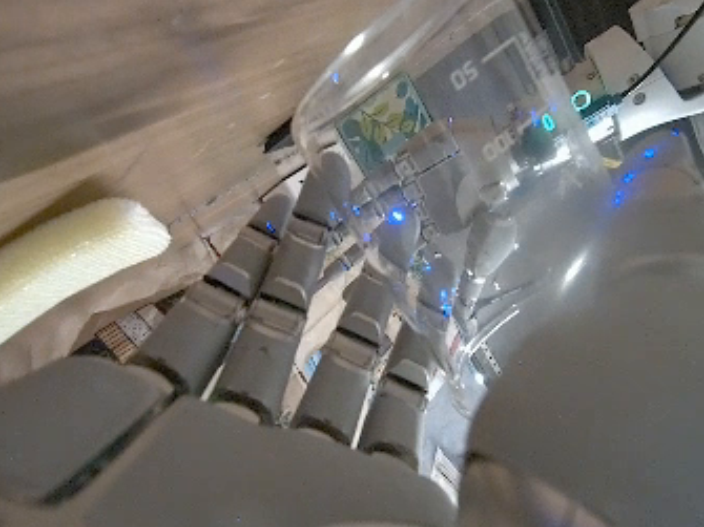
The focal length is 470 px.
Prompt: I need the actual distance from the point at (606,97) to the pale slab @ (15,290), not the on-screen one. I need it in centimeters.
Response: roughly 36.4 cm

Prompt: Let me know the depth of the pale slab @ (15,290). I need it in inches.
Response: roughly 6.7 in

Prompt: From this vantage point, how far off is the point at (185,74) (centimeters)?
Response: roughly 15.1 cm

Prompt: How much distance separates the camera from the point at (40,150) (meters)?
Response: roughly 0.130 m

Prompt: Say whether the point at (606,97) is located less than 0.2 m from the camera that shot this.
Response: no

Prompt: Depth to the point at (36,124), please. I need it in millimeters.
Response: roughly 118 mm

